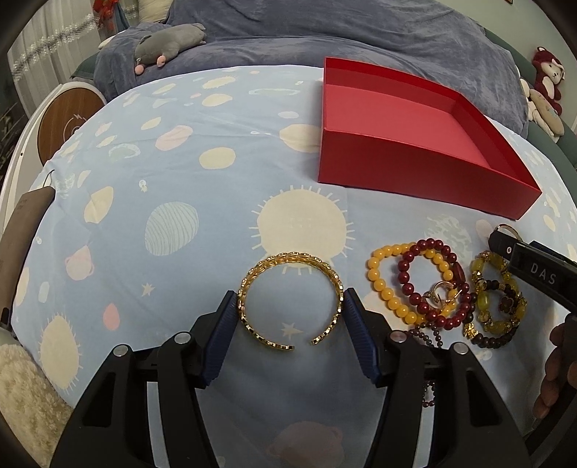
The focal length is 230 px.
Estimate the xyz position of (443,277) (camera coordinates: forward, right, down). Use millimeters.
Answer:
(127, 107, 30)

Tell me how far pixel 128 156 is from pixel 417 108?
40.9 centimetres

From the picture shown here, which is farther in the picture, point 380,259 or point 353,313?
point 380,259

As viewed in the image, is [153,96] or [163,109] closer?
[163,109]

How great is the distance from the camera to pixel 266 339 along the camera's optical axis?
0.362ft

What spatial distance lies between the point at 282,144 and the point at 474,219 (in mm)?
196

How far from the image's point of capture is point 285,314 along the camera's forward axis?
0.119 m

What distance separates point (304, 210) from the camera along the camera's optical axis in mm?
158

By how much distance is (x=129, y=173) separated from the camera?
186 mm

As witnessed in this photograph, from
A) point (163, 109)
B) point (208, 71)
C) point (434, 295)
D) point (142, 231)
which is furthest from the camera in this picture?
point (208, 71)

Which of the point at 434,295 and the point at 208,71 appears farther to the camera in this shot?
the point at 208,71

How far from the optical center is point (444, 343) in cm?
10.3

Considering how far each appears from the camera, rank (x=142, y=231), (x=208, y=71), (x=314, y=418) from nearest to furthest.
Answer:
(x=314, y=418)
(x=142, y=231)
(x=208, y=71)

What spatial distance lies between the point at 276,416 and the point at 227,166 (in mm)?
186

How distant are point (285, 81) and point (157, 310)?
0.362m

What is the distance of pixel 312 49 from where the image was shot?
2.133 feet

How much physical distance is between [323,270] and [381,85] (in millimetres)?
319

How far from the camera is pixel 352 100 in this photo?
263mm

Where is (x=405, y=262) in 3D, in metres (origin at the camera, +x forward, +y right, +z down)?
(0.124, 0.072, 0.017)

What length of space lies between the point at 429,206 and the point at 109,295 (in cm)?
25.8

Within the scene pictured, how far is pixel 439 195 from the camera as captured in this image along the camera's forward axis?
15.7 centimetres

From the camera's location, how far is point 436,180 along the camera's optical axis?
0.477 ft

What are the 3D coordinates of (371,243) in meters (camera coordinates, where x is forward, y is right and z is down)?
(0.143, 0.056, 0.006)
